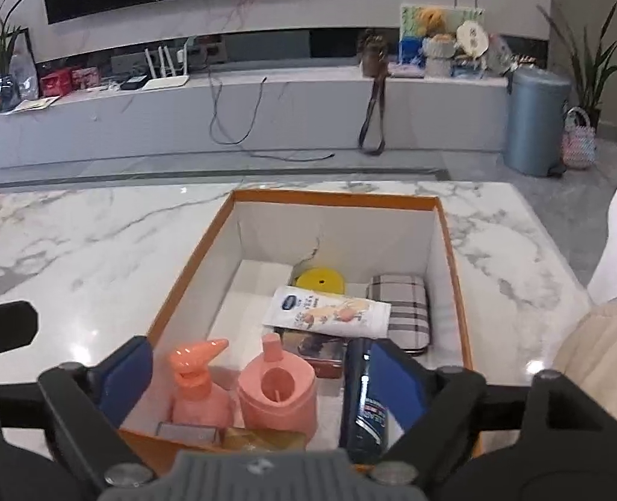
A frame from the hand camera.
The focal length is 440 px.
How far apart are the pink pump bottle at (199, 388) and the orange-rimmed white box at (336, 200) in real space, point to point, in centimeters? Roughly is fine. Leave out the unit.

24

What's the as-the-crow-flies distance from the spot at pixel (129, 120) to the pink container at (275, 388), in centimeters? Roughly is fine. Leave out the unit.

184

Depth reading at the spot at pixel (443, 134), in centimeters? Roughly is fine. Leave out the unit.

183

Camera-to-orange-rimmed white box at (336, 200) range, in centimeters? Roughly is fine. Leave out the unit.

46

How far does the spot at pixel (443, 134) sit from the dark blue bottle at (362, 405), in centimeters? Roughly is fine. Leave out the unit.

170

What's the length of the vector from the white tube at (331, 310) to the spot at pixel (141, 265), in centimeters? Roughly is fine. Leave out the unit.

28

